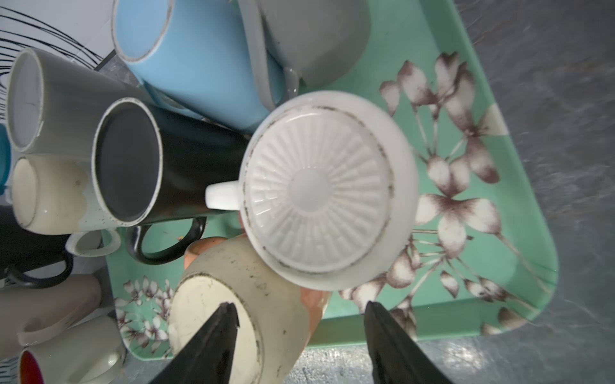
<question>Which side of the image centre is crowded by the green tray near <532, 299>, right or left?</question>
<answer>right</answer>
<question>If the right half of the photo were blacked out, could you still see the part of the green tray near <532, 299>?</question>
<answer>no</answer>
